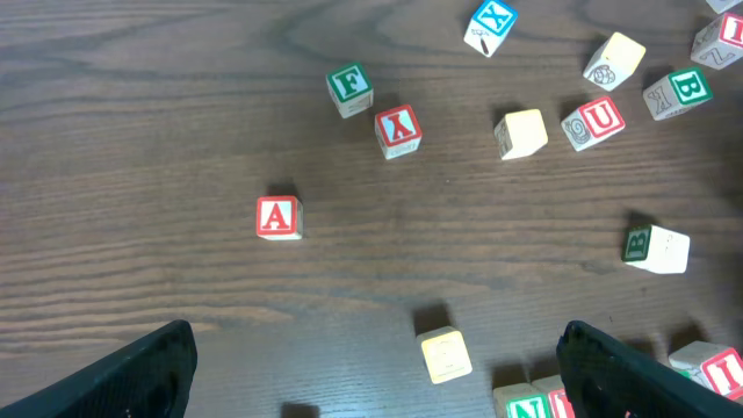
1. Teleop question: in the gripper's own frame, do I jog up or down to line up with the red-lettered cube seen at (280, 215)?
Down
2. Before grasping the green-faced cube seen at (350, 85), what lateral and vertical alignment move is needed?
19 millimetres left, 28 millimetres up
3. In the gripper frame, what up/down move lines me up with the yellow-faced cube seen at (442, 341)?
134 millimetres down
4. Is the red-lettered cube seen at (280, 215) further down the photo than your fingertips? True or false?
False
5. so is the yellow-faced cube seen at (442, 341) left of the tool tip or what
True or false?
False
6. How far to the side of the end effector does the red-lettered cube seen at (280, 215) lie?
71 millimetres left
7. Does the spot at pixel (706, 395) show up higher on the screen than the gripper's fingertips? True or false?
False
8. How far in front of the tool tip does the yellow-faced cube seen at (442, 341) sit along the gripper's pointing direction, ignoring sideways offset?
132 millimetres
